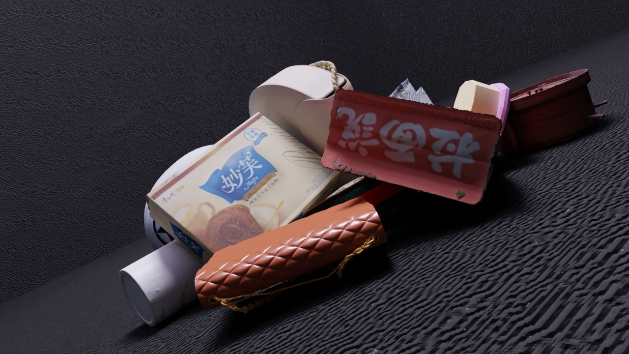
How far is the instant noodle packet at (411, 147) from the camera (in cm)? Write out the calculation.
Edge pixels: (329, 123), (491, 161)
Real size ~ 19.4 cm
Size in the image = sqrt((491 - 329)**2 + (161 - 123)**2) = 166 px
Focal length ~ 450 px
Distance = focal length * real size / size in the image = 450 * 19.4 / 166 = 52.6 cm
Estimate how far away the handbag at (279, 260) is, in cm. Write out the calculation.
Edge pixels: (195, 289), (380, 220)
Real size ~ 19.4 cm
Size in the image = sqrt((380 - 195)**2 + (289 - 220)**2) = 197 px
Distance = focal length * real size / size in the image = 450 * 19.4 / 197 = 44.3 cm
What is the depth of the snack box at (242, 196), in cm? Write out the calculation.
Edge pixels: (176, 240), (305, 146)
Real size ~ 20.9 cm
Size in the image = sqrt((305 - 176)**2 + (240 - 146)**2) = 160 px
Distance = focal length * real size / size in the image = 450 * 20.9 / 160 = 58.8 cm
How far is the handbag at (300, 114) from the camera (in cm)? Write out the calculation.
Edge pixels: (250, 94), (327, 139)
Real size ~ 13.6 cm
Size in the image = sqrt((327 - 250)**2 + (139 - 94)**2) = 89 px
Distance = focal length * real size / size in the image = 450 * 13.6 / 89 = 68.8 cm
